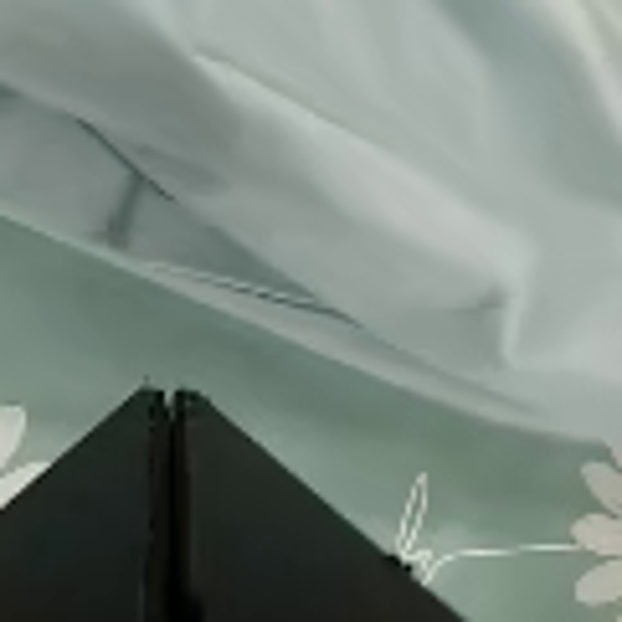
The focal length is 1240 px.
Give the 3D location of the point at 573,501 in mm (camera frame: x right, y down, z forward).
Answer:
(93, 68, 455)

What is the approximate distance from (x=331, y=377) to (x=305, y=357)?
11 millimetres

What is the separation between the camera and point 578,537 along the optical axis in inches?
17.93

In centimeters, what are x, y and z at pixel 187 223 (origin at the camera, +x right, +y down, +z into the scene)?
(-3.6, -2.6, 36.0)

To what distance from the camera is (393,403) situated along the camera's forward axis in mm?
408

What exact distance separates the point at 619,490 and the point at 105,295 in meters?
0.220

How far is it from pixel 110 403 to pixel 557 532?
0.599 feet

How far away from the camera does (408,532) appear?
0.410 meters

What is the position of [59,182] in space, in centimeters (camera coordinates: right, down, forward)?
(-7.0, -3.6, 33.9)

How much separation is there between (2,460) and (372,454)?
4.98 inches

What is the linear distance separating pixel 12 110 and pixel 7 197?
24mm

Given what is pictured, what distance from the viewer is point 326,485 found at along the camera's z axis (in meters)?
0.392

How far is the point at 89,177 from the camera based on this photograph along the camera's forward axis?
34.4 centimetres

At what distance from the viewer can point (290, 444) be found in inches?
15.11

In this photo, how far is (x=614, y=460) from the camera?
46.8 cm

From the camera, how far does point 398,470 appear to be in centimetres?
40.9

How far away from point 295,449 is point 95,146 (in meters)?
0.113

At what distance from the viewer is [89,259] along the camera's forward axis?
346 mm
